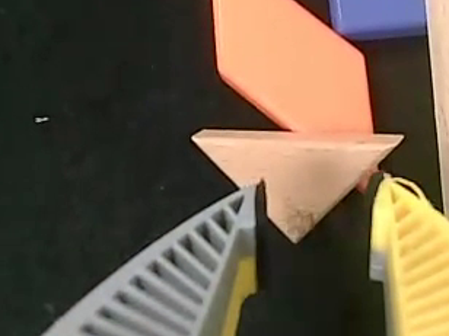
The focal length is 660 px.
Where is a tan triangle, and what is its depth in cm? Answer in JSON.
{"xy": [309, 170], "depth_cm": 14.6}
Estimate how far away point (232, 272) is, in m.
0.112
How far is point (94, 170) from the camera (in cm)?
15.8
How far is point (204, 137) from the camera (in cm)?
15.4
